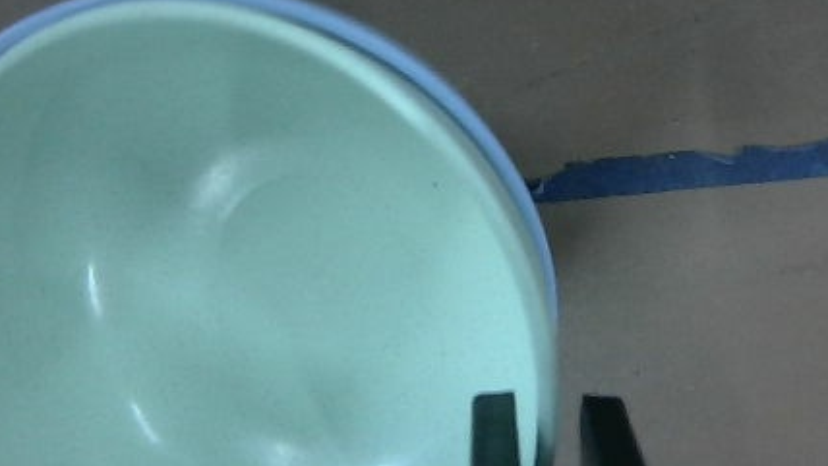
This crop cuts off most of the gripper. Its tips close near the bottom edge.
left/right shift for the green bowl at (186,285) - 8 cm left
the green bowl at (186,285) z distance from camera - 22 cm
